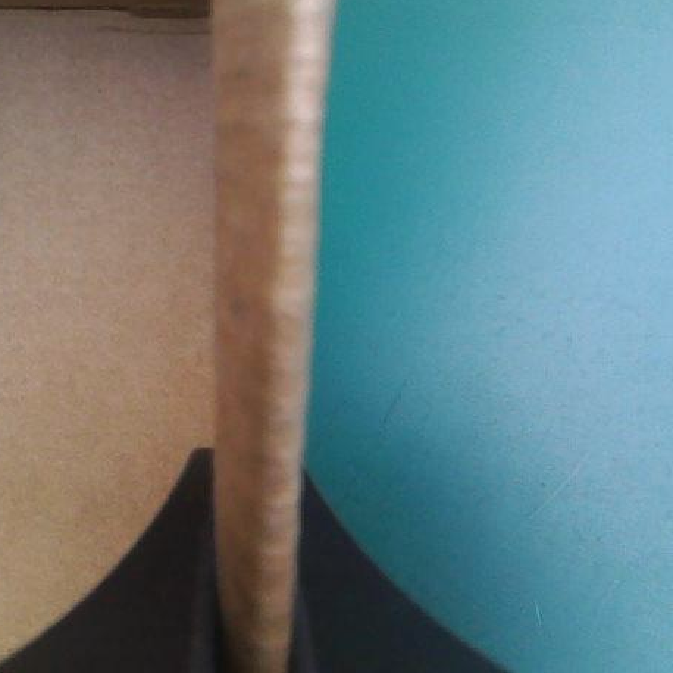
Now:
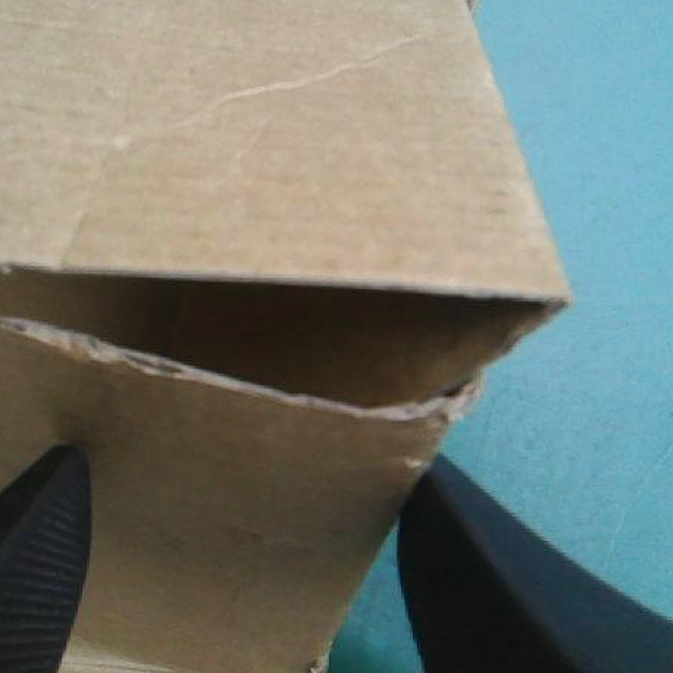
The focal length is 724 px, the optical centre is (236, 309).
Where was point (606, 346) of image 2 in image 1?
[482, 423]
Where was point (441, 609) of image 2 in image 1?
on the gripper
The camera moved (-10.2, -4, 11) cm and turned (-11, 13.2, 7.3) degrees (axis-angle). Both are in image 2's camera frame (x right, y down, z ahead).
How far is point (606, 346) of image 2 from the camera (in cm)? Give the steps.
In image 1: (482, 423)
Lens distortion: small
Without the rotation = (482, 423) rotated by (11, -13.2, -7.3) degrees = (308, 261)
Parallax in x = 308 - 606 = -298 px
Pixels from centre = 308 - 236 = 72 px
Depth = (focal length * move right - pixels from centre * move ahead) / parallax = (724 * (-10.2) - 72 * 11) / (-298) = (-7384.8 - 792) / (-298) = -8176.8 / (-298) = 27.4 cm
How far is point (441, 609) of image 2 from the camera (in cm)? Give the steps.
In image 1: it moves with the camera, so can't triangulate
Depth by eye ~ 10.1 cm
